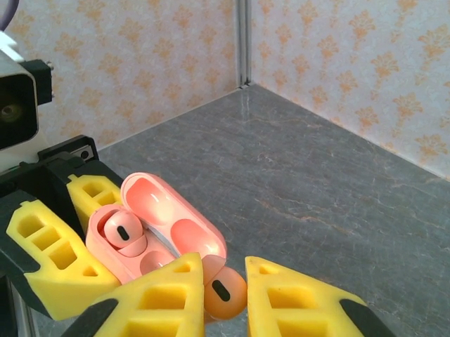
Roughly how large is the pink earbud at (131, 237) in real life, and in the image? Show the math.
Real span ≈ 2.1 cm
Edges: (110, 217), (144, 250)
Span in the image = sqrt((144 - 110)^2 + (250 - 217)^2) = 47 px
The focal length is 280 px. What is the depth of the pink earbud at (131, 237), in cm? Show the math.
Distance = focal length * real span / span in the image = 280 * 2.1 / 47 = 12.5 cm
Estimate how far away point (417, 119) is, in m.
0.552
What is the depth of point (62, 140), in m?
0.684
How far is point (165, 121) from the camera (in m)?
0.746
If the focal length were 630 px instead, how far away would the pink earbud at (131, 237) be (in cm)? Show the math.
Distance = focal length * real span / span in the image = 630 * 2.1 / 47 = 28.1 cm
